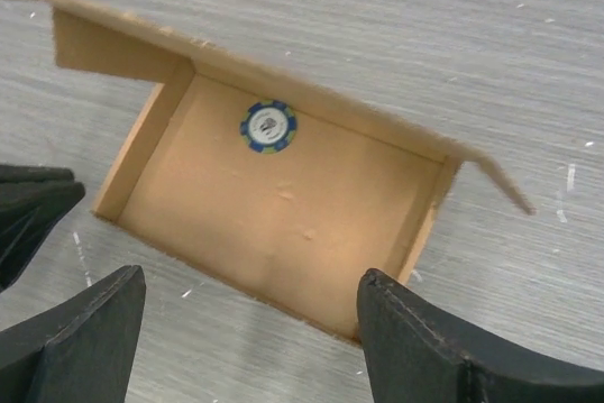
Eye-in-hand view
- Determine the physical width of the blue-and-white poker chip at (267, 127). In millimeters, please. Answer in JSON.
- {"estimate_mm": 39}
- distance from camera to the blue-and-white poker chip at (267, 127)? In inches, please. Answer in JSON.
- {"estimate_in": 13.5}
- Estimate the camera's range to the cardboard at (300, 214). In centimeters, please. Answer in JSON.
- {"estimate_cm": 32.6}
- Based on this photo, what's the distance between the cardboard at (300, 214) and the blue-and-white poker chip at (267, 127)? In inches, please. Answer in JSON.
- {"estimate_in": 2.7}
